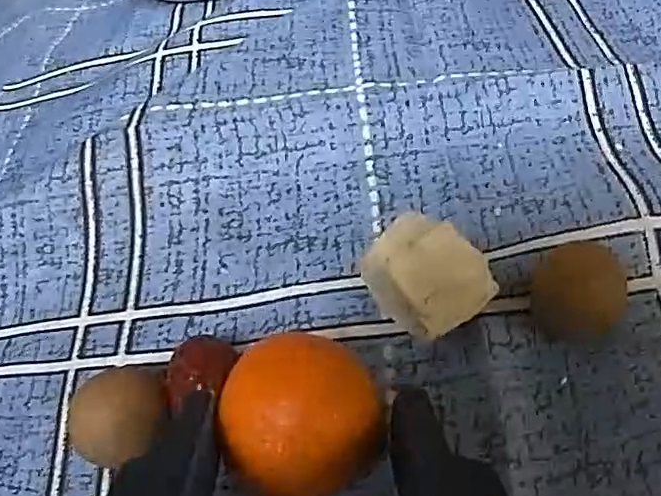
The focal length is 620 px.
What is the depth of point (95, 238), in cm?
17.9
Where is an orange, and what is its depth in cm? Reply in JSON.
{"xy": [304, 434], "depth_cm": 10.0}
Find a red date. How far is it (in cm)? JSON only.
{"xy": [199, 366], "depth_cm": 13.2}
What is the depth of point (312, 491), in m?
0.102
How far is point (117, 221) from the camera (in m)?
0.180
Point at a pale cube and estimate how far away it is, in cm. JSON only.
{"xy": [429, 274], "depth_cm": 12.2}
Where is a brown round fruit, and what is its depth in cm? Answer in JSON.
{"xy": [114, 416], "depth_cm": 12.6}
